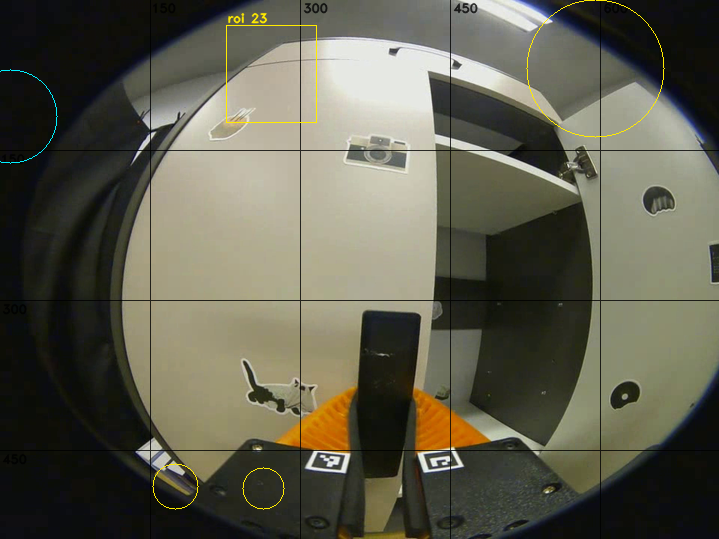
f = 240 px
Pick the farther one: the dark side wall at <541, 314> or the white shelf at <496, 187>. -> the dark side wall
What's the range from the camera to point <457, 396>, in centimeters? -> 47.1 cm
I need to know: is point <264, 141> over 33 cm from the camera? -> no
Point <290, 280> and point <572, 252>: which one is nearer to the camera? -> point <290, 280>
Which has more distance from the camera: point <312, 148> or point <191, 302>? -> point <312, 148>
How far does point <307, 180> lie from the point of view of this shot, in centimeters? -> 15.8 cm
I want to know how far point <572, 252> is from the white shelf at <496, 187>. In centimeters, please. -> 16.6 cm
